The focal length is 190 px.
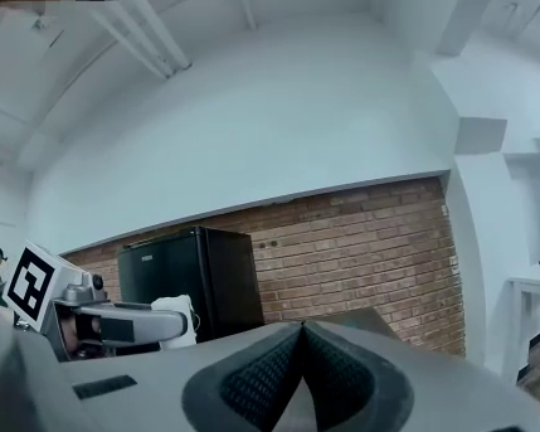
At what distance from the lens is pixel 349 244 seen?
96.3 cm

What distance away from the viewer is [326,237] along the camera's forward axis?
1.01 metres

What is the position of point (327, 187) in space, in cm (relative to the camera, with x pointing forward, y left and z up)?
(92.6, -29.0, 15.0)

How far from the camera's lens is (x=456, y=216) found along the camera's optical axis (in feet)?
2.47

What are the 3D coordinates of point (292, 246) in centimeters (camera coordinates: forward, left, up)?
(104.8, -12.4, -16.9)

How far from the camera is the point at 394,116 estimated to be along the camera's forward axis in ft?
2.92

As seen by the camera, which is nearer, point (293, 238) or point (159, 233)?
point (293, 238)

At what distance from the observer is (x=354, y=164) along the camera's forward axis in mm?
905

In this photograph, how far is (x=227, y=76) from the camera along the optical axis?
1271 mm

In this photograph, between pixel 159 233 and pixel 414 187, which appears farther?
pixel 159 233

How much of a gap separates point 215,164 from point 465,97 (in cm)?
144.9

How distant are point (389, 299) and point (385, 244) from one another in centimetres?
30.5

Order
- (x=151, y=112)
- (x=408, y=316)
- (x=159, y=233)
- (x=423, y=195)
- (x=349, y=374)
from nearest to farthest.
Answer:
(x=349, y=374)
(x=408, y=316)
(x=423, y=195)
(x=159, y=233)
(x=151, y=112)

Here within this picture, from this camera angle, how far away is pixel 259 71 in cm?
120.1

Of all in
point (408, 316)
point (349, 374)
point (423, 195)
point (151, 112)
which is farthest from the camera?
point (151, 112)

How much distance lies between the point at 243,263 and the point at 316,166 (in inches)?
23.67

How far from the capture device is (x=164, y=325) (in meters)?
0.15

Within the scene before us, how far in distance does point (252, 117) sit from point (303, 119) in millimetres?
319

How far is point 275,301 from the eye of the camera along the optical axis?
1.02 metres

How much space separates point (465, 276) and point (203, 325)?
1291 millimetres

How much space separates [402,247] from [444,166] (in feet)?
1.72

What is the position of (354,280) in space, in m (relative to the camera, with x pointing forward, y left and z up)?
(0.919, -0.447, -0.348)

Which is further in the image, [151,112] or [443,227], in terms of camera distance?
[151,112]
